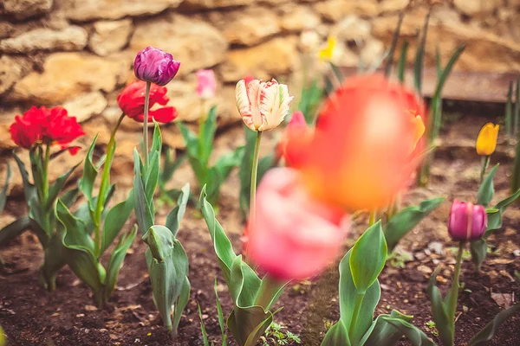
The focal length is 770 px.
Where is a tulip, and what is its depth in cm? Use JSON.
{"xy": [364, 144], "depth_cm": 42.0}
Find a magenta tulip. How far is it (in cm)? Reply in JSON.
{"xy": [293, 229], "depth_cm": 44.0}
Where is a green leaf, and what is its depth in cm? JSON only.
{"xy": [165, 269], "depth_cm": 82.0}
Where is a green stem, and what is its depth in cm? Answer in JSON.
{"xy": [104, 188], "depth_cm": 91.9}
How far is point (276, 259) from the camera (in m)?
0.447
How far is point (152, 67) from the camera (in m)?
0.799
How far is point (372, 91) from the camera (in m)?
0.424
